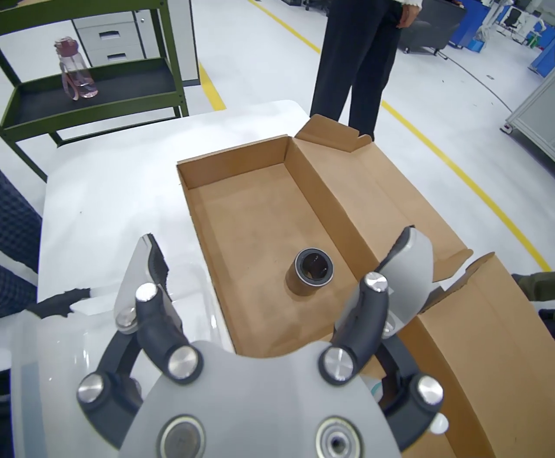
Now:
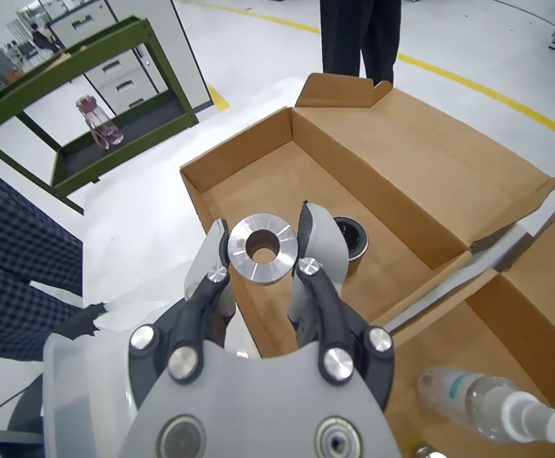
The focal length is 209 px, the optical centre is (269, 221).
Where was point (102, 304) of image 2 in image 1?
[88, 290]
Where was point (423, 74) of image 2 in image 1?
[395, 123]
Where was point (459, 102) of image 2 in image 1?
[416, 156]
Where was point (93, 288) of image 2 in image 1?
[52, 265]
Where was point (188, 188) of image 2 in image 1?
[181, 182]
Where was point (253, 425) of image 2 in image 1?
on the gripper
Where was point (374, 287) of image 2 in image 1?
[326, 306]
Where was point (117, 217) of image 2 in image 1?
[88, 189]
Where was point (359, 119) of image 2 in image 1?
[342, 163]
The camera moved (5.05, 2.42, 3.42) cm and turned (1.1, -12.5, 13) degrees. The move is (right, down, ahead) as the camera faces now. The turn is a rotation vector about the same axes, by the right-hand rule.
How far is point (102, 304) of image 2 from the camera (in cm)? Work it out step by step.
Match in image 1: (88, 290)
Lens distortion: small
Corrected for the turn = (88, 290) rotated by (-1.1, 12.5, -13) degrees = (172, 314)
Disparity in x = 172 − 102 = 70 px
Pixels from centre = 172 − 269 = -97 px
Depth = (focal length × move right − pixels from centre × move ahead) ÷ disparity = (209 × 5.05 − (-97) × 3.42) ÷ 70 = (1055.45 − (-331.74)) ÷ 70 = 1387.19 ÷ 70 = 19.8 cm
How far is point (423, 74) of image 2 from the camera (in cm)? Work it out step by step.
Match in image 1: (395, 123)
Lens distortion: too large to triangulate
Depth by eye ≈ 137.9 cm
